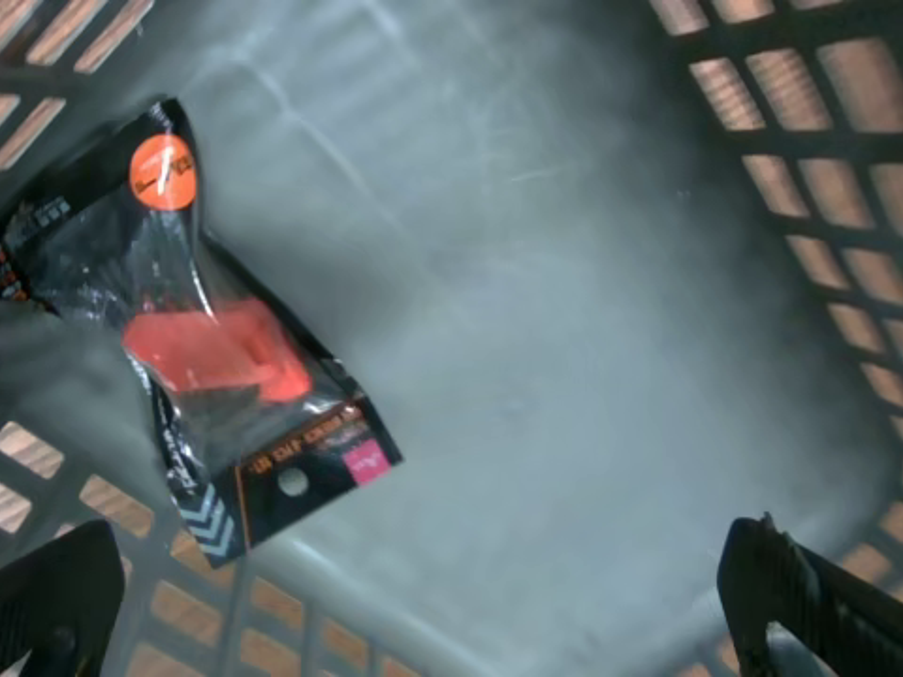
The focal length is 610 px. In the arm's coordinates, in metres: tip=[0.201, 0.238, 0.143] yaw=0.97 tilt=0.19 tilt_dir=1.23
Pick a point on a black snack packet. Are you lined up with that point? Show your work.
Black snack packet: at (273, 440)
Spot straight below the gripper: (350, 289)
Offset right in the image ≈ -0.030 m
Offset up in the image ≈ -0.055 m
Image right, in the arm's axes = (cos(yaw), sin(yaw)) = (cos(0.97), sin(0.97)) = (0.565, 0.825)
Image up, in the arm's axes = (-sin(yaw), cos(yaw)) = (-0.825, 0.565)
Move = offset right × image right + offset up × image up = -0.030 × (0.565, 0.825) + (-0.055) × (-0.825, 0.565) = (0.028, -0.056) m
Goal = tip + move = (0.201, 0.238) + (0.028, -0.056) = (0.229, 0.182) m
Distance to move = √(0.028² + (-0.056)²) = 0.063 m
Lined up (within 0.02 m)? 0.063 ≥ 0.02, so no
